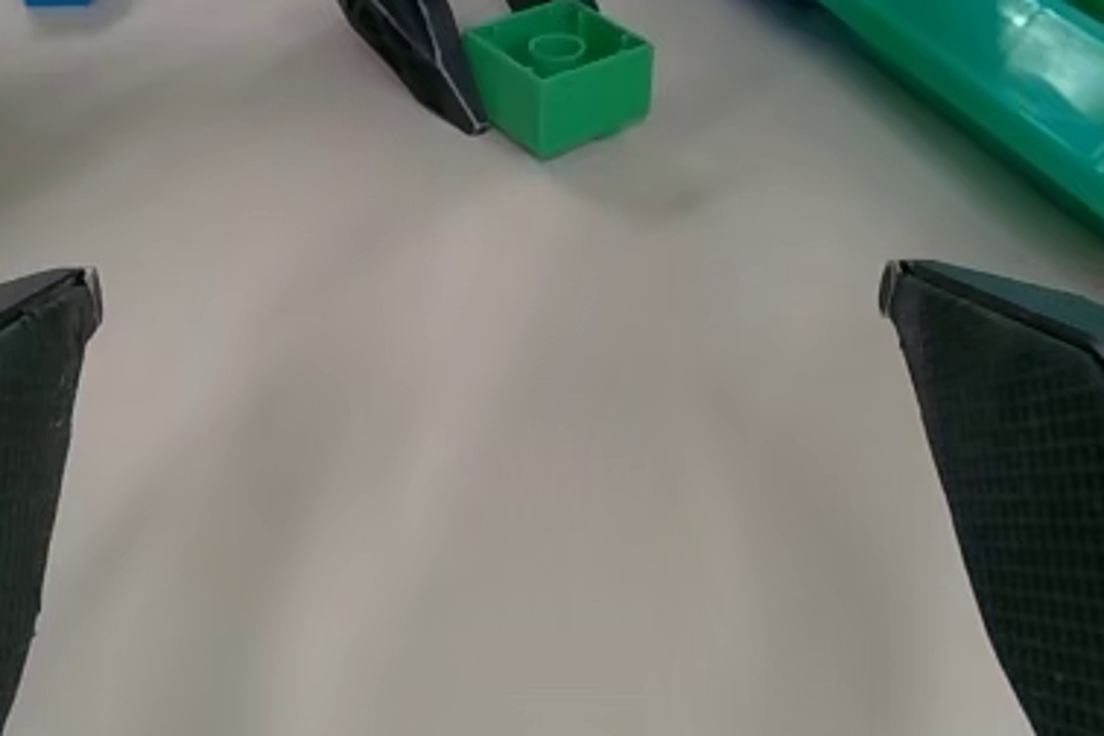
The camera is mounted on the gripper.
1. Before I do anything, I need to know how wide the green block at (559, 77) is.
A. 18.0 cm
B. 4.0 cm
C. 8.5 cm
B
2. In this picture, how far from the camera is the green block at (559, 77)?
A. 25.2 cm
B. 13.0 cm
A
